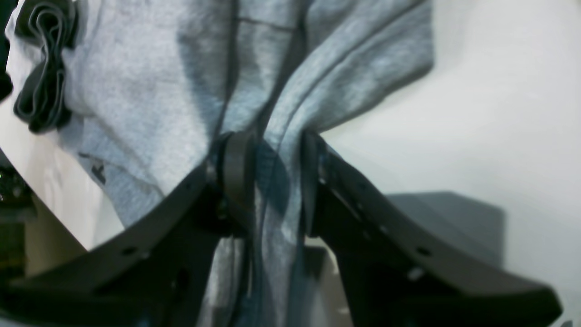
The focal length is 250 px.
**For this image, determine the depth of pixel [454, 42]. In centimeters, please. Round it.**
10 centimeters

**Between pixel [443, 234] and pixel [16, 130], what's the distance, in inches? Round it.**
21 inches

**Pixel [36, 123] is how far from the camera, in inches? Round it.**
9 inches

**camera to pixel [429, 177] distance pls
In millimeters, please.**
108 millimeters

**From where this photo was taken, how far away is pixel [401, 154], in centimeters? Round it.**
11 centimeters

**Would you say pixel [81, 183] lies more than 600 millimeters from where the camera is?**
no

